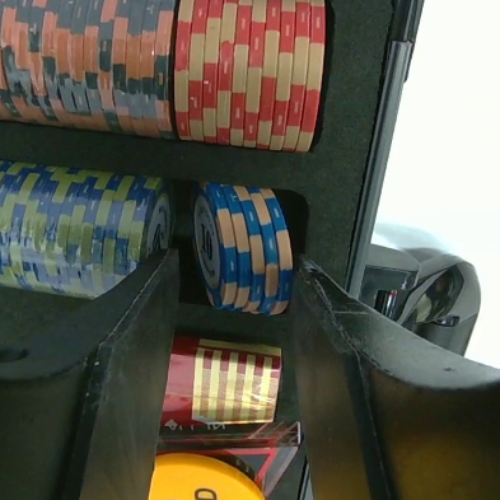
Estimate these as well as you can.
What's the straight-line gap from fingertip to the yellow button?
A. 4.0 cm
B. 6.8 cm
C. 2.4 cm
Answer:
B
